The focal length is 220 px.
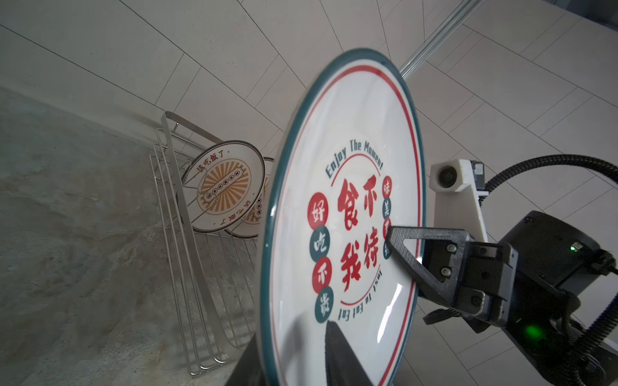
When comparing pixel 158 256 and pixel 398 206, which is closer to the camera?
pixel 398 206

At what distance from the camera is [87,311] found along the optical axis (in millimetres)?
227

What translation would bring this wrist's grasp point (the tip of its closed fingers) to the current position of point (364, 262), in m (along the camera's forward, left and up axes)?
(0.061, -0.048, 0.012)

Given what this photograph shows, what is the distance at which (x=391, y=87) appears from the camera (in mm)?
139

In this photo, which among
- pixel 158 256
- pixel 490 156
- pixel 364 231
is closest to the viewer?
pixel 364 231

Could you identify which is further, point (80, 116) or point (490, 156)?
point (490, 156)

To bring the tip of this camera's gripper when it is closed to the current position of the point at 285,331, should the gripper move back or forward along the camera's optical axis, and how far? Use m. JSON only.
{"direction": "back", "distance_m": 0.019}

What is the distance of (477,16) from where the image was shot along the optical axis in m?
0.689

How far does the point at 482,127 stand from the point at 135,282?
90.1 centimetres

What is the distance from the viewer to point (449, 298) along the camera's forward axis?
7.52 inches

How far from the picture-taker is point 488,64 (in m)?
0.658

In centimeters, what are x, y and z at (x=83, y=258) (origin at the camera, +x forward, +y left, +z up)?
(25.4, 25.4, -5.8)

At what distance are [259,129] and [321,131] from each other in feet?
1.951

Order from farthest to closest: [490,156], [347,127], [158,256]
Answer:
[490,156], [158,256], [347,127]

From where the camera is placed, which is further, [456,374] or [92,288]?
[456,374]

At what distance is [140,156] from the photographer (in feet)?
1.417

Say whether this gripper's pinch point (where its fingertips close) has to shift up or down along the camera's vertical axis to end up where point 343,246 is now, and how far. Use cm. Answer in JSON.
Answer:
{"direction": "up", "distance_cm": 2.8}

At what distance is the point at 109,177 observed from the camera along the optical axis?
13.84 inches

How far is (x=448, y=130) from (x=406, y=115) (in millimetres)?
680

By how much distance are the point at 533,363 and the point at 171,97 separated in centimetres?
67.9

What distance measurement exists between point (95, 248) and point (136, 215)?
0.265 feet

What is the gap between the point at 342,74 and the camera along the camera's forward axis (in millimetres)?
97

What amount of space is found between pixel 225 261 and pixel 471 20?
100.0 centimetres

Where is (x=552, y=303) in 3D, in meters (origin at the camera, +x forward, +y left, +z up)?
(0.214, -0.253, -0.091)

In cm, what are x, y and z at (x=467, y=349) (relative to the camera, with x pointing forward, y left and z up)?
(57.7, -45.5, -36.0)

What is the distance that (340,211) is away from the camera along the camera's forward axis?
4.84 inches

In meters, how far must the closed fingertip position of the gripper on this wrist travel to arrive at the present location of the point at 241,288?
0.345
